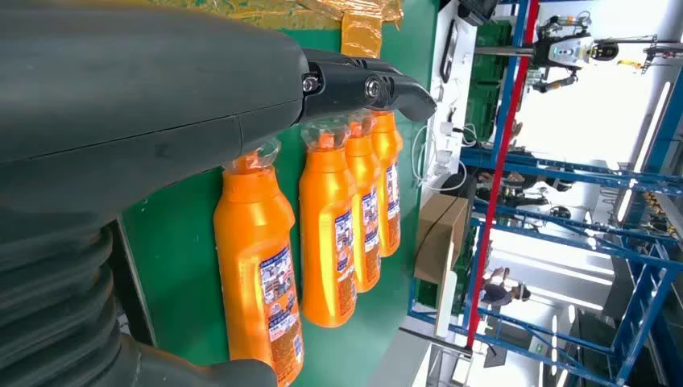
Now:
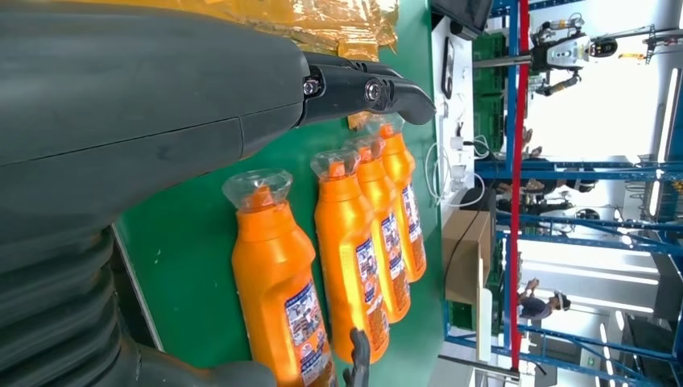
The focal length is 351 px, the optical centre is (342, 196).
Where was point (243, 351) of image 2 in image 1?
[216, 302]
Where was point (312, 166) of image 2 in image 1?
[302, 134]
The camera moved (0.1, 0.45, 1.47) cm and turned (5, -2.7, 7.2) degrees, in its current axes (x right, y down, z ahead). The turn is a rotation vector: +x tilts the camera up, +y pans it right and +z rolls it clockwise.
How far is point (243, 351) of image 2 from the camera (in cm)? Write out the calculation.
In image 1: (216, 302)
Lens distortion: small
Without the rotation = (216, 302) rotated by (-5, 2.7, -7.2) degrees = (247, 349)
Parallax in x = 247 − 243 = 4 px, too small to triangulate
Estimated depth ≈ 36.1 cm
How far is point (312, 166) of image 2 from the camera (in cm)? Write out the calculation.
In image 1: (302, 134)
Lens distortion: small
Without the rotation = (302, 134) rotated by (-5, 2.7, -7.2) degrees = (314, 170)
Parallax in y = 170 − 166 = 4 px, too small to triangulate
Estimated depth ≈ 44.1 cm
